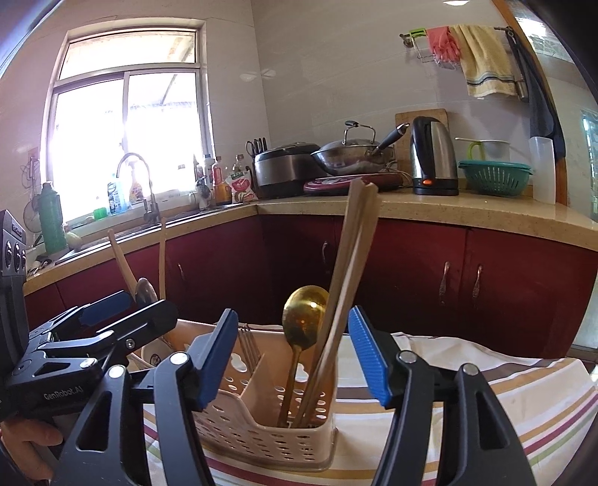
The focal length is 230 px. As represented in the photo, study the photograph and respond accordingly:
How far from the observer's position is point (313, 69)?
1057 mm

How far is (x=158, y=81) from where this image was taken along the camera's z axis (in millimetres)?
1002

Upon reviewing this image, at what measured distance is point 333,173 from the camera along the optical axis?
0.819 m

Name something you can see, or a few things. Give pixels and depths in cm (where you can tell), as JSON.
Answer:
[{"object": "striped cloth", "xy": [539, 411]}, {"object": "basket", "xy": [262, 437], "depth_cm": 13.6}, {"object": "gold spoon", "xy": [305, 314], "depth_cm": 16.6}, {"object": "forks", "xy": [249, 344], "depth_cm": 17.7}]

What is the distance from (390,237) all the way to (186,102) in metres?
1.552

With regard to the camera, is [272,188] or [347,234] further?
[272,188]

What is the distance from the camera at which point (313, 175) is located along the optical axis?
95.7cm

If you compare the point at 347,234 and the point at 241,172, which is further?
the point at 241,172

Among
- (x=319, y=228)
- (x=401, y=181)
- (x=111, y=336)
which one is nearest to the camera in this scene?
(x=111, y=336)

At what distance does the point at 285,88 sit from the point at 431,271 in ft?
4.882

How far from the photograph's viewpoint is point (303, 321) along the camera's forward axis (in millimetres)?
164

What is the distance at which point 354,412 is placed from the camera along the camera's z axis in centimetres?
22.1

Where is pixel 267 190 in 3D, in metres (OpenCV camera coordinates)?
(-0.110, -0.291, 0.989)

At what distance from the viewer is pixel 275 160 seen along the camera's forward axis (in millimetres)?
909

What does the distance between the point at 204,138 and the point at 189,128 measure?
133mm

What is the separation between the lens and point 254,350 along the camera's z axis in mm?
177

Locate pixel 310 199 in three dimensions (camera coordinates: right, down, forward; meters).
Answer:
(0.060, -0.186, 0.739)

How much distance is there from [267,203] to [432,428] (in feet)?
2.708
